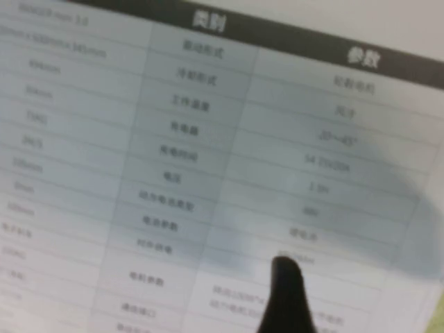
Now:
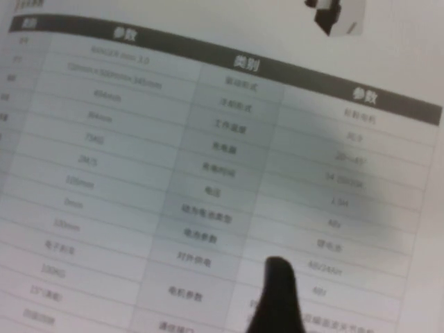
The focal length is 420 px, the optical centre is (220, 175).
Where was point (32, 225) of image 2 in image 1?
out of view
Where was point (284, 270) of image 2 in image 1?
on the gripper
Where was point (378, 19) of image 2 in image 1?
out of view
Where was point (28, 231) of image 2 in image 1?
out of view
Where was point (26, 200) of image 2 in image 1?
out of view
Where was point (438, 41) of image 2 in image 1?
out of view
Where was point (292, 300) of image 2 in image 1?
on the gripper
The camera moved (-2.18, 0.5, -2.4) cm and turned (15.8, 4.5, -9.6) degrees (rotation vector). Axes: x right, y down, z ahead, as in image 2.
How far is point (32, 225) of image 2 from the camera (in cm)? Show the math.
Same point in image 1: out of view, so can't triangulate
Depth ≈ 15.0 cm
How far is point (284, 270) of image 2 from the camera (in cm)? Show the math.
Same point in image 1: it moves with the camera, so can't triangulate
Depth ≈ 10.5 cm
